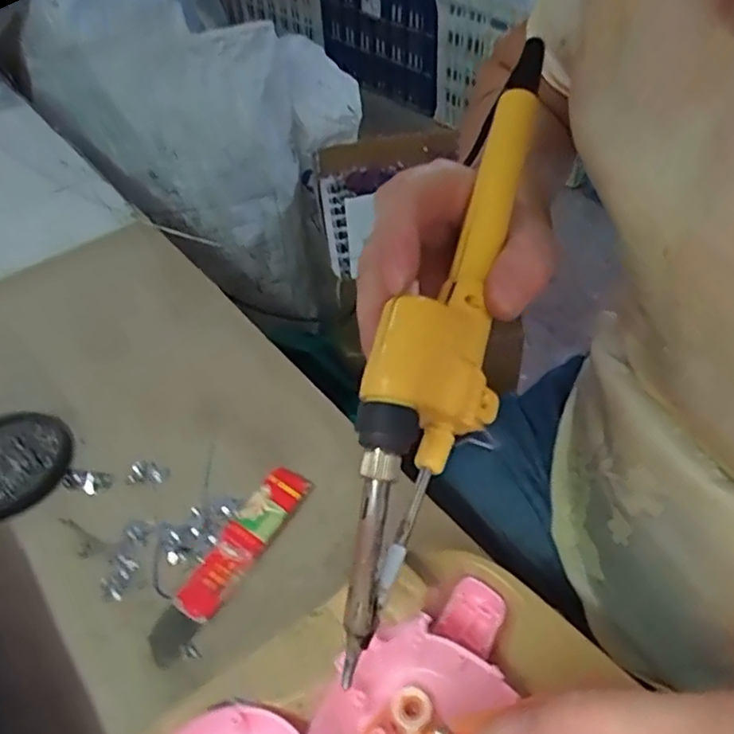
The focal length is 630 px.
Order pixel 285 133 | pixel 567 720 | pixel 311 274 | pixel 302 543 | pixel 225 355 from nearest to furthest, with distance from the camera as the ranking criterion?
pixel 567 720 < pixel 302 543 < pixel 225 355 < pixel 285 133 < pixel 311 274

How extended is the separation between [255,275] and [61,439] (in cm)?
53.5

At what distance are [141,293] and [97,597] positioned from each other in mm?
198

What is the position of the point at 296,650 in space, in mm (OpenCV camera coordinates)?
(-26, 103, 229)

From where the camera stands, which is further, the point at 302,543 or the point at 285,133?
the point at 285,133

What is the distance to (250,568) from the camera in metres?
0.301

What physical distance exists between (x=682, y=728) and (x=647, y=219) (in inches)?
7.30

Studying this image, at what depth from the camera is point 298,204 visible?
0.909 m

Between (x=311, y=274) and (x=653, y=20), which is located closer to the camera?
(x=653, y=20)

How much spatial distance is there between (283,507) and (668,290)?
202 mm

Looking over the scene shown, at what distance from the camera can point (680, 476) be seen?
0.973ft

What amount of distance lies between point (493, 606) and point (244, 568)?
11.8 cm

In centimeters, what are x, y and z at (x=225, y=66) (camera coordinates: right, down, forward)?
(-15.0, -31.8, 66.5)

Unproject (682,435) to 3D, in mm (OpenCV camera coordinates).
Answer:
(150, 33, 298)

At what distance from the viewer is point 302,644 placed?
0.756 ft

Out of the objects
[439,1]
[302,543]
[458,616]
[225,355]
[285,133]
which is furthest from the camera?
[439,1]

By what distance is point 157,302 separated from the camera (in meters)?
0.419

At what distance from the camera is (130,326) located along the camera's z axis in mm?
409

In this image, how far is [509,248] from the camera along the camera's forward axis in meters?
0.225

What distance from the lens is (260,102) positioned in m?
0.749

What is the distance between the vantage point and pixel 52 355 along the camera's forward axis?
0.385 meters

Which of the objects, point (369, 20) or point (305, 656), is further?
point (369, 20)

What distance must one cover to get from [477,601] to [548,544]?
0.152 metres
